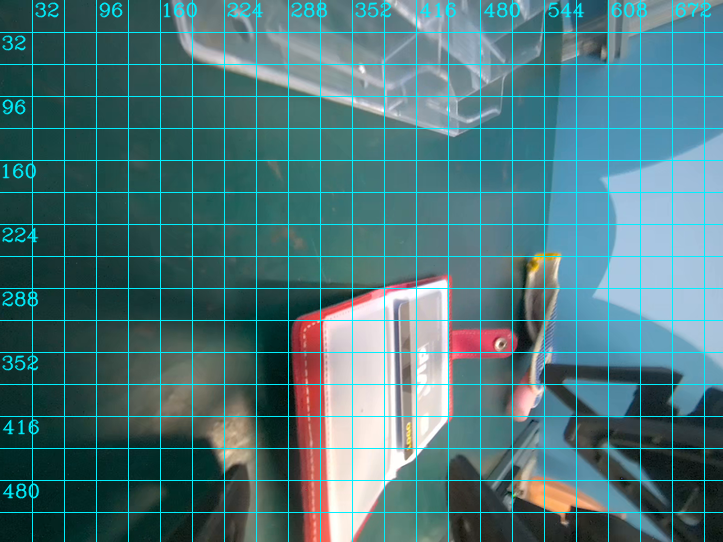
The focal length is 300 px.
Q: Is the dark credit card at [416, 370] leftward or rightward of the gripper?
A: Right.
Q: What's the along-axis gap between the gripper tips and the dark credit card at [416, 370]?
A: 0.073 m.
